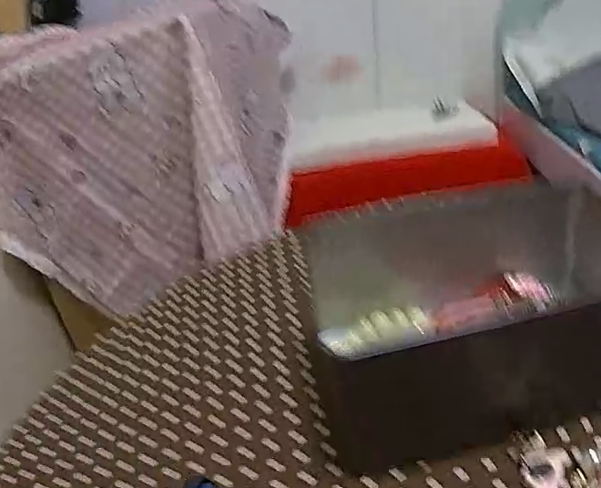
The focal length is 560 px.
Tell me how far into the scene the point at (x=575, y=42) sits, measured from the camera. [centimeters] 156.2 cm
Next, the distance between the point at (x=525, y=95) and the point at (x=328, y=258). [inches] 55.2 in
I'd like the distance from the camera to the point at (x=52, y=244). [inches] 41.1 in
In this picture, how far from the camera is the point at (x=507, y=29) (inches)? 61.3 in
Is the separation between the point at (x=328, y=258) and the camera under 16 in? Yes
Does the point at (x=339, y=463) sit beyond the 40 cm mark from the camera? No
